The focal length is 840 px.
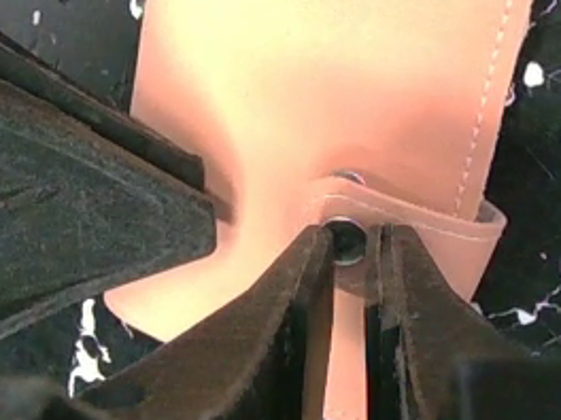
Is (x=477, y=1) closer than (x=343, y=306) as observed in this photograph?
Yes

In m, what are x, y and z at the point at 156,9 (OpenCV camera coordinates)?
(-0.024, -0.040, 0.168)

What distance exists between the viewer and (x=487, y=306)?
0.176 m

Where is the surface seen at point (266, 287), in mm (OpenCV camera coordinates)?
(-1, 10, 112)

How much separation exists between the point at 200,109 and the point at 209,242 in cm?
2.7

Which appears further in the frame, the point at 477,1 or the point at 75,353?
the point at 75,353

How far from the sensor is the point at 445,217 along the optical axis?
0.152 m

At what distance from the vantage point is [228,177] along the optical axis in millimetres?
175

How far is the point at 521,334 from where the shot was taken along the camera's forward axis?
0.571 ft

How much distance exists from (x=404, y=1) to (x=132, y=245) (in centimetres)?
6.7

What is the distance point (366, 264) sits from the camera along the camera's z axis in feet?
0.511

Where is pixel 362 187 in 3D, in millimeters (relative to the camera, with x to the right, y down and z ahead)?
(16, -4, 156)

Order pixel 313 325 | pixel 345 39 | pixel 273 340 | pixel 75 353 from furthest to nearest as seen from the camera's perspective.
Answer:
1. pixel 75 353
2. pixel 345 39
3. pixel 313 325
4. pixel 273 340

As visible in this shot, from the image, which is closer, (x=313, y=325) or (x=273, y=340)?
(x=273, y=340)

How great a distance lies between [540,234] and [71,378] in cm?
14.3

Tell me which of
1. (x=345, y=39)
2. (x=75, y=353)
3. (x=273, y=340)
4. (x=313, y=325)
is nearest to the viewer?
(x=273, y=340)

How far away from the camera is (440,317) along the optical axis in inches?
3.81

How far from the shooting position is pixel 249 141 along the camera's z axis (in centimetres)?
16.9

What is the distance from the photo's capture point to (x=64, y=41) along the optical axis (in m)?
0.205

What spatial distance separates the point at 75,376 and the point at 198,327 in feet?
0.518

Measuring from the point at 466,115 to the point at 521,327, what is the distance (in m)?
0.053

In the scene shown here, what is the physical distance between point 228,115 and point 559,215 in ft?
0.225

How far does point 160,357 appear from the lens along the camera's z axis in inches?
3.53
